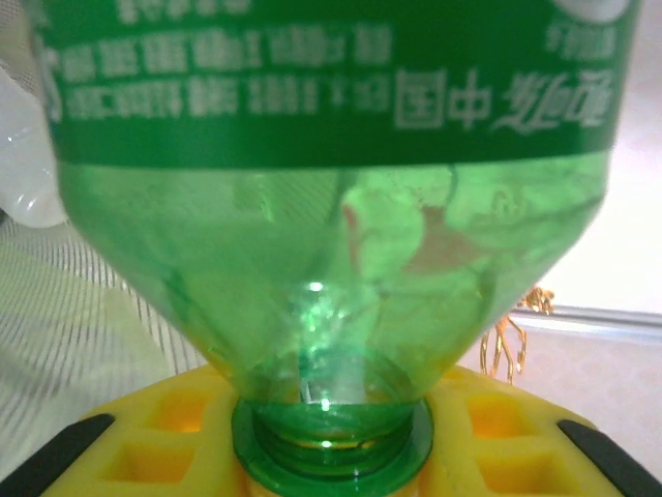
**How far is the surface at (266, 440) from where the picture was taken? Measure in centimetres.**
It's about 5.9 cm away.

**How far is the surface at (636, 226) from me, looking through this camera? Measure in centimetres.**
Approximately 45.1 cm.

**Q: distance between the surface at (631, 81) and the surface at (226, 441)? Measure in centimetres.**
~37.2 cm

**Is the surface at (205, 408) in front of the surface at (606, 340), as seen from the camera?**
Yes.

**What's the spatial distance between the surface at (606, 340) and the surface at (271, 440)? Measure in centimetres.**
79.9 cm

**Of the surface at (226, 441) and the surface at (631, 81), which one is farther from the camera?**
The surface at (631, 81) lies farther out.

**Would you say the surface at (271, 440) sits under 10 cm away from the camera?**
Yes.

